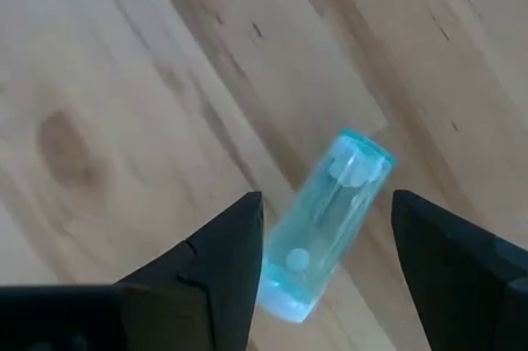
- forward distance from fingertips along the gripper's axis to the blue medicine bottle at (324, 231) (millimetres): 12
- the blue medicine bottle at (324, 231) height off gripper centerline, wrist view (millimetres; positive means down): 17
